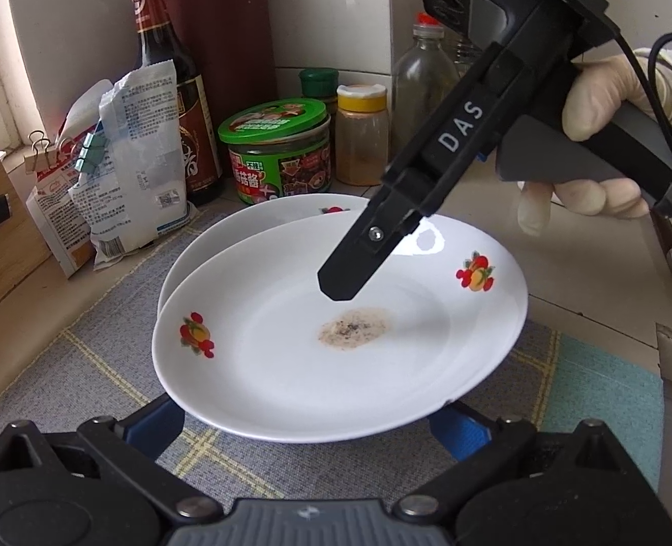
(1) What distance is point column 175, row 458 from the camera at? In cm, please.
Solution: 17.0 cm or so.
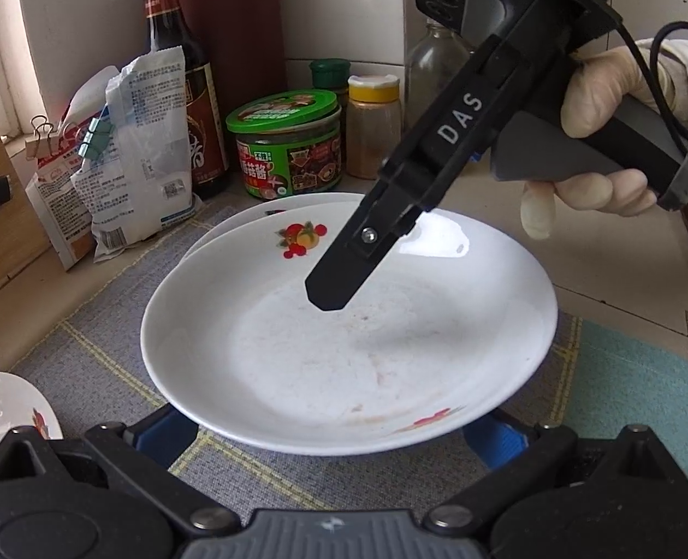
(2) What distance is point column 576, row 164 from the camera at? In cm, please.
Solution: 15.9 cm or so.
